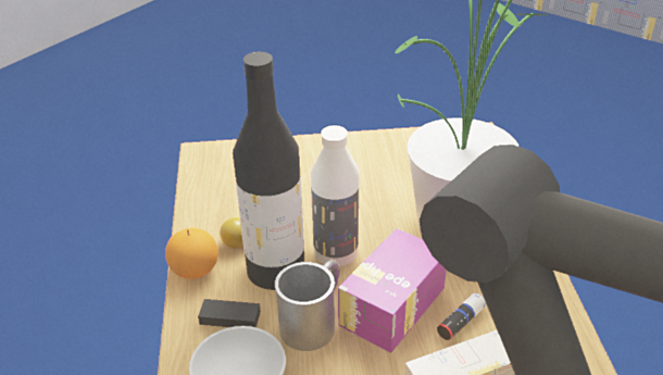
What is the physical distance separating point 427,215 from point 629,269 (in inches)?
5.51

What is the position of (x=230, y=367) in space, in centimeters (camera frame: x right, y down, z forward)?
(-11.3, 20.2, 81.9)

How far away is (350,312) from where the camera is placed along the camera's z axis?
84.2 cm

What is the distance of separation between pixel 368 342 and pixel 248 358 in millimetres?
140

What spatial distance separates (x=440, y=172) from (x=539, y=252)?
0.400 m

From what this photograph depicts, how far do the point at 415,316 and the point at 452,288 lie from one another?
80 millimetres

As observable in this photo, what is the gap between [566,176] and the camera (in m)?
2.610

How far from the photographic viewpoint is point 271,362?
0.819m

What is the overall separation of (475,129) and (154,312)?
1.419 m

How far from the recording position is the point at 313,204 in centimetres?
91.1

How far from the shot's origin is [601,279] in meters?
0.507

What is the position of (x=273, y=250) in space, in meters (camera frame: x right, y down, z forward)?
(-0.070, 0.075, 0.878)

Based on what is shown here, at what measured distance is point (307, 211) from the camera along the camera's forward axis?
1.041 metres

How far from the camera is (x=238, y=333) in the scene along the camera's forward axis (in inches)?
33.09

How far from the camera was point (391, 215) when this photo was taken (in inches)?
40.59

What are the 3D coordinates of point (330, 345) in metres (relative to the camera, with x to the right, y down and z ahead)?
(-0.001, 0.183, 0.848)

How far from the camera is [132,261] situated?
2.296 meters
